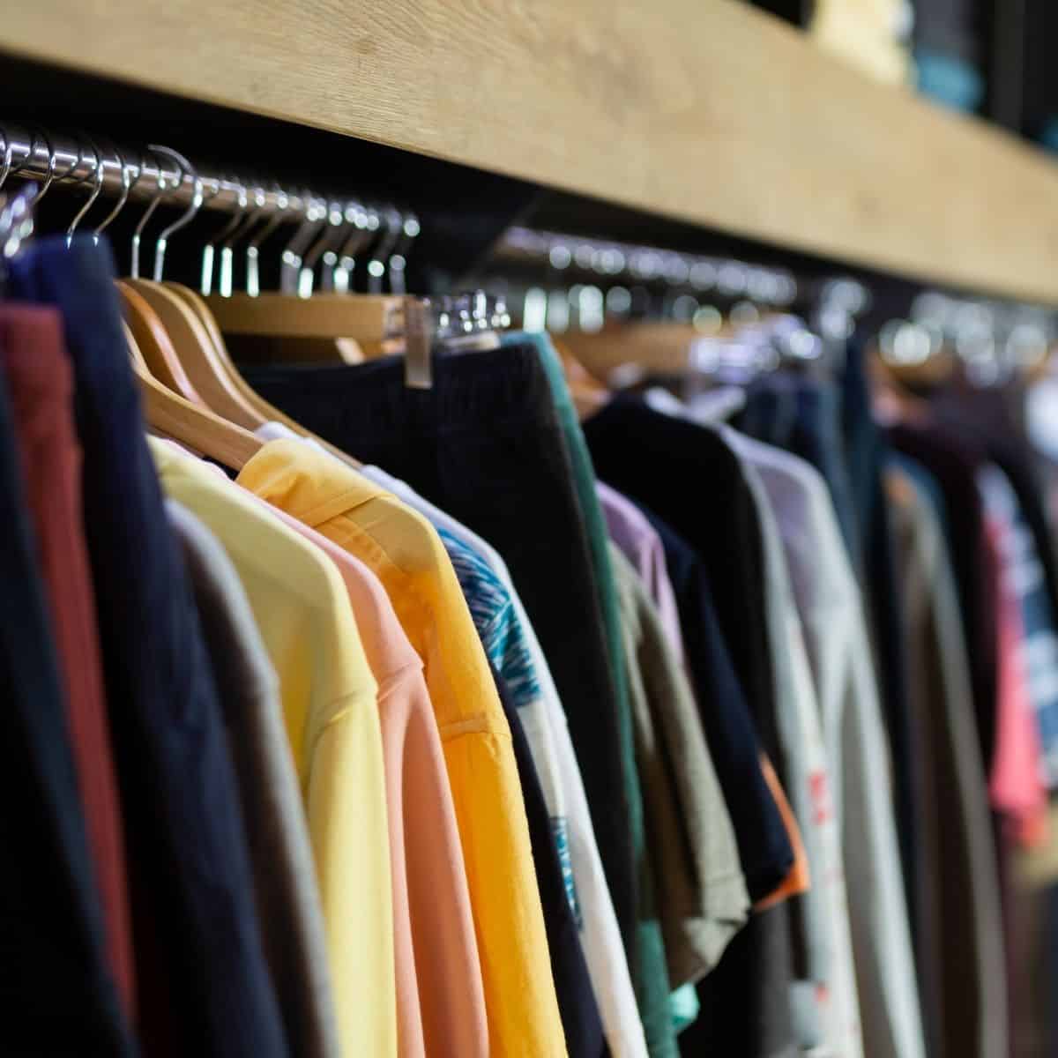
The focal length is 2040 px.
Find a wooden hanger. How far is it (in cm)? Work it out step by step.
Position in the image: (237, 377)
Edge pixels: (167, 282), (358, 466)
Span in pixels = sqrt((358 - 167)^2 + (466 - 282)^2) = 265 px
Real span: about 19.9 cm
Depth = focal length * real span / span in pixels = 2040 * 19.9 / 265 = 153.2 cm
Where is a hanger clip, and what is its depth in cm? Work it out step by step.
Position in the image: (418, 343)
Edge pixels: (417, 297), (419, 388)
Span in pixels = sqrt((419 - 417)^2 + (388 - 297)^2) = 91 px
Real span: about 7.0 cm
Depth = focal length * real span / span in pixels = 2040 * 7.0 / 91 = 156.9 cm
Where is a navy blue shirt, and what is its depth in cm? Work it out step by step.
Position in the image: (711, 604)
Edge pixels: (639, 401), (778, 883)
Span in pixels = sqrt((778 - 639)^2 + (883 - 401)^2) = 502 px
Real span: about 43.7 cm
Depth = focal length * real span / span in pixels = 2040 * 43.7 / 502 = 177.6 cm
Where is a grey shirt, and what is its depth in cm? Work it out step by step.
Position in the image: (679, 794)
Edge pixels: (613, 544), (711, 966)
Span in pixels = sqrt((711 - 613)^2 + (966 - 544)^2) = 433 px
Real span: about 34.4 cm
Depth = focal length * real span / span in pixels = 2040 * 34.4 / 433 = 162.1 cm
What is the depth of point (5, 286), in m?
1.168
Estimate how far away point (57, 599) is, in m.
1.105
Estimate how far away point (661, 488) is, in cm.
182.1
